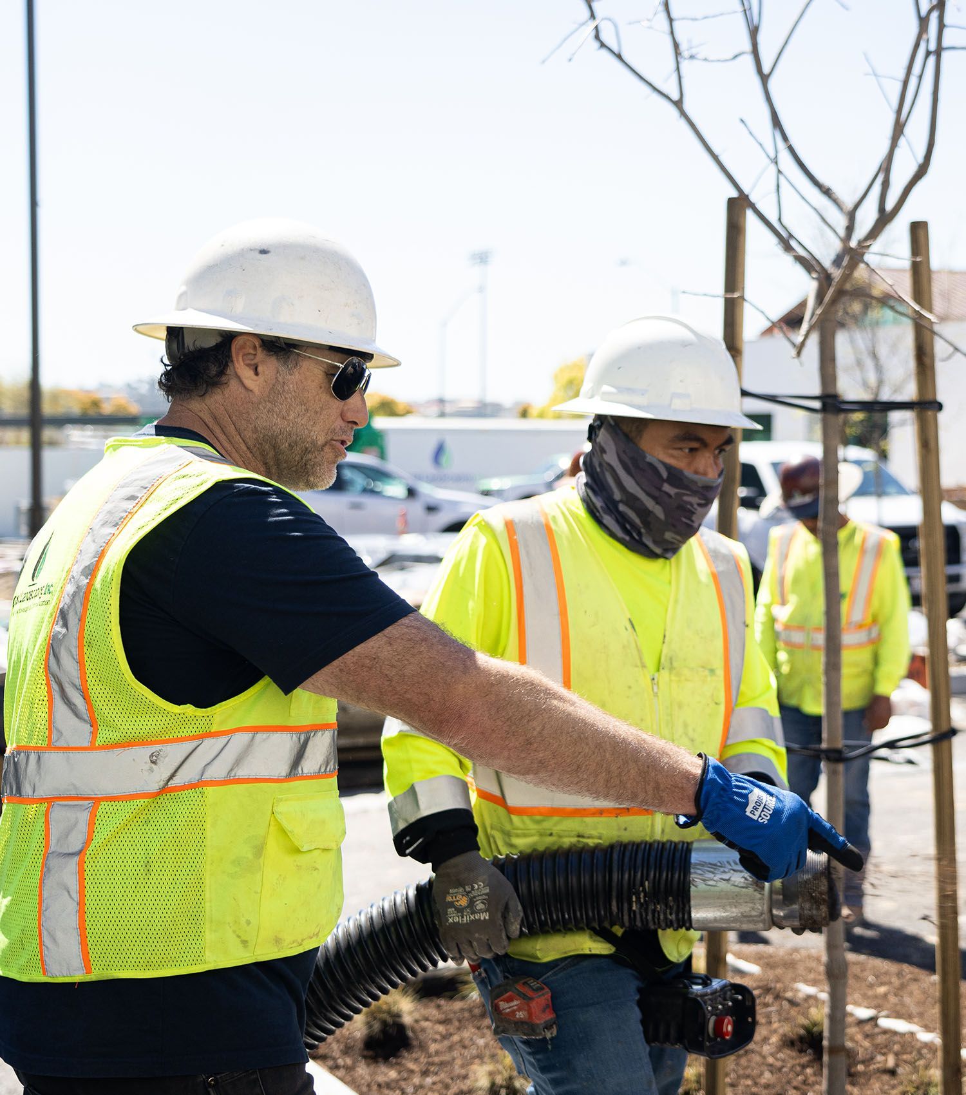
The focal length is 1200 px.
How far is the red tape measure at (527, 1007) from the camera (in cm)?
251.2
